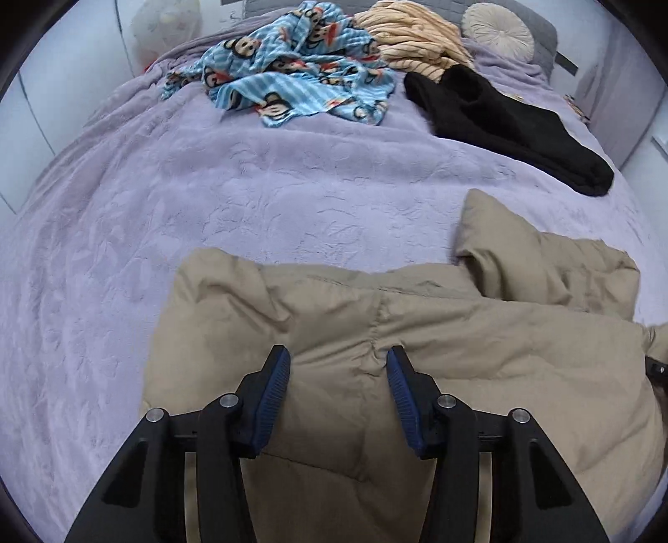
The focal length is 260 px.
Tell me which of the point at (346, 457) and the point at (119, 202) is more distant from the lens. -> The point at (119, 202)
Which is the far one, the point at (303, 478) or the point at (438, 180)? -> The point at (438, 180)
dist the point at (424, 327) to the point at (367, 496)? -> 92 mm
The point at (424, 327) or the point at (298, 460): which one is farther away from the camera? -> The point at (424, 327)
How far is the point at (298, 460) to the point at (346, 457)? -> 23 mm
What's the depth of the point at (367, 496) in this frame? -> 93 mm
